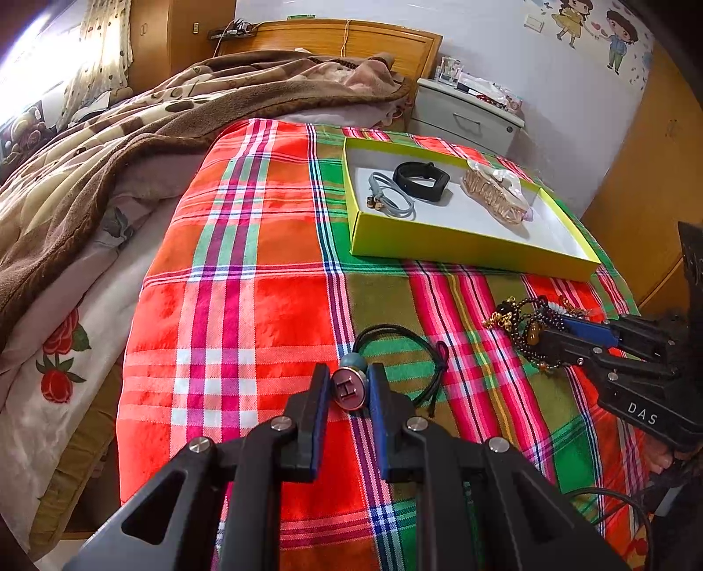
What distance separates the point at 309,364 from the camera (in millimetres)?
128

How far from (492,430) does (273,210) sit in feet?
0.69

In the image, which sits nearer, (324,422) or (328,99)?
(324,422)

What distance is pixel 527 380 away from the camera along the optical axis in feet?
0.46

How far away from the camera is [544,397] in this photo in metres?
0.13

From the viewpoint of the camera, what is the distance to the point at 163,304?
130mm

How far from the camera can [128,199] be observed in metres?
0.27

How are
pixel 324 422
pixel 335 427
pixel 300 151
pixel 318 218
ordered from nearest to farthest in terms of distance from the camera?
pixel 324 422 < pixel 335 427 < pixel 318 218 < pixel 300 151

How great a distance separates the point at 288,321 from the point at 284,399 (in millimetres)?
41

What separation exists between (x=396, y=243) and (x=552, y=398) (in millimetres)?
151

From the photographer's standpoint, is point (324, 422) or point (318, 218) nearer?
point (324, 422)

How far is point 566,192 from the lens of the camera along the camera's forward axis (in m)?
1.00

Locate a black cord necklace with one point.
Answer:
[402, 341]

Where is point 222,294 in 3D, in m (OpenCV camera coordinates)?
(-0.071, -0.005, 0.141)

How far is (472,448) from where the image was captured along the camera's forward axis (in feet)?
0.22

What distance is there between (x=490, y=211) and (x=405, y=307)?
0.591 feet

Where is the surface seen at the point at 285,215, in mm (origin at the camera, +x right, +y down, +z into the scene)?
(-47, -65, 193)

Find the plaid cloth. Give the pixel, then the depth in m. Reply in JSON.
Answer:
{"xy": [264, 264], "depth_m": 0.160}

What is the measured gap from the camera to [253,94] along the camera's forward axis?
1.293ft
